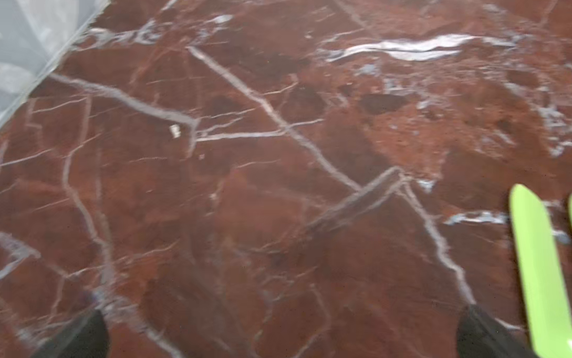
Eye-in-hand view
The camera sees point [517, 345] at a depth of 8 centimetres.
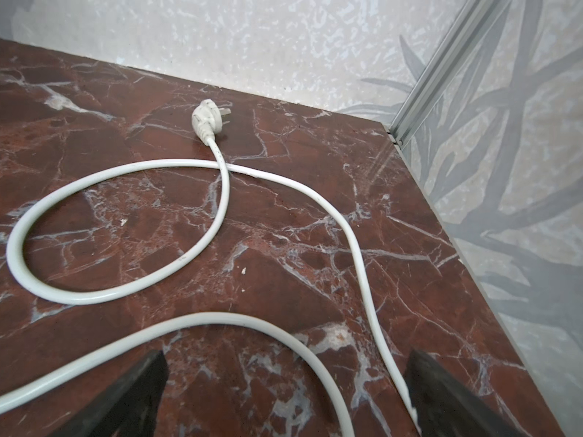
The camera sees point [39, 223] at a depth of 17 centimetres.
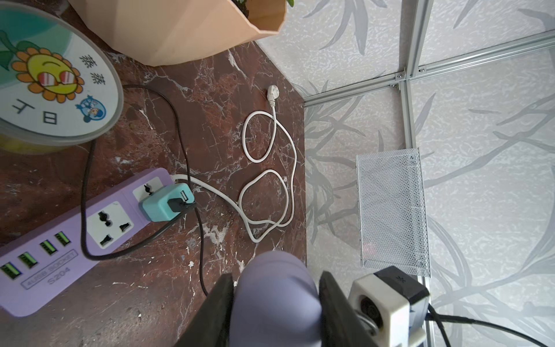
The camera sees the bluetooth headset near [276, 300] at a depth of 7 centimetres.
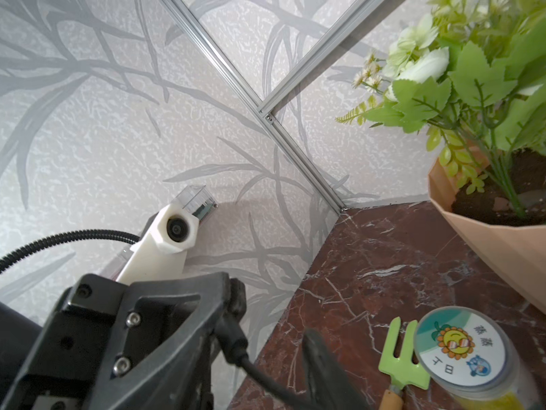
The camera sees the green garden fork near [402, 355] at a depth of 36 centimetres.
